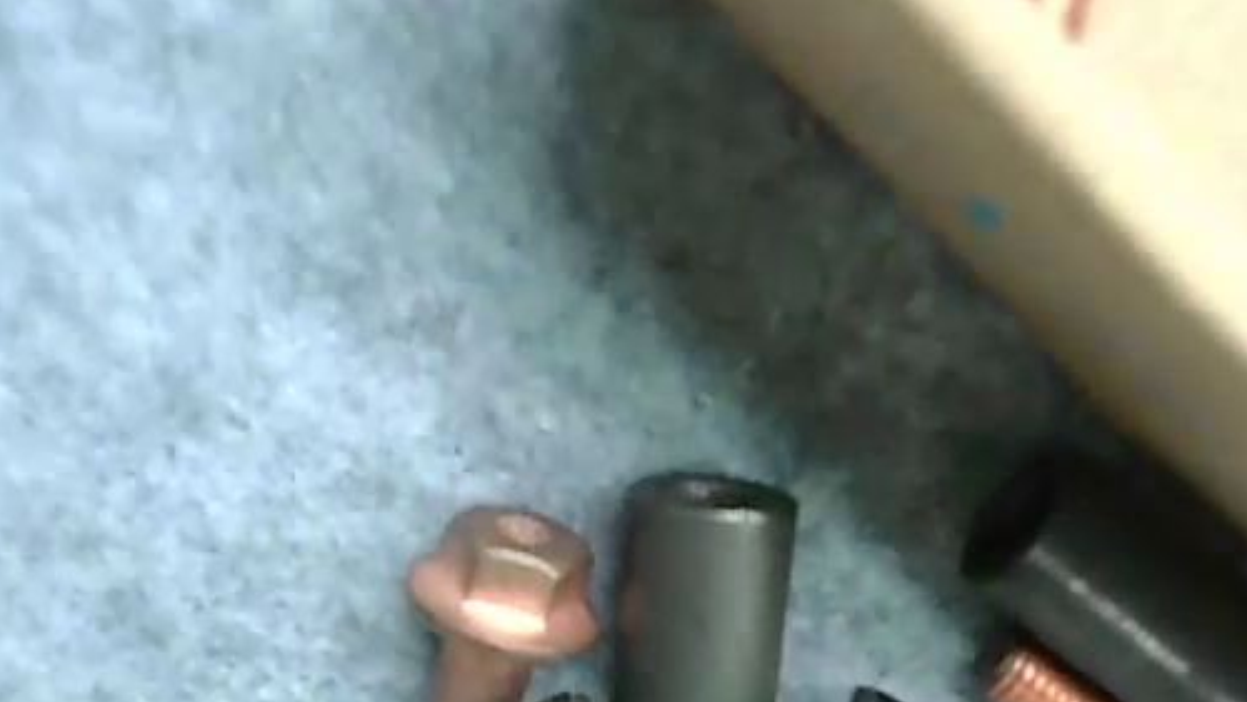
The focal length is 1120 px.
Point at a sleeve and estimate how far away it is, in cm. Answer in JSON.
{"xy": [700, 625], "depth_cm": 11.0}
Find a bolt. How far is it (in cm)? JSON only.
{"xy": [498, 593], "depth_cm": 11.0}
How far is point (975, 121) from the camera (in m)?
0.07
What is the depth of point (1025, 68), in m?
0.06
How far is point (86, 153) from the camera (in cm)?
11.2
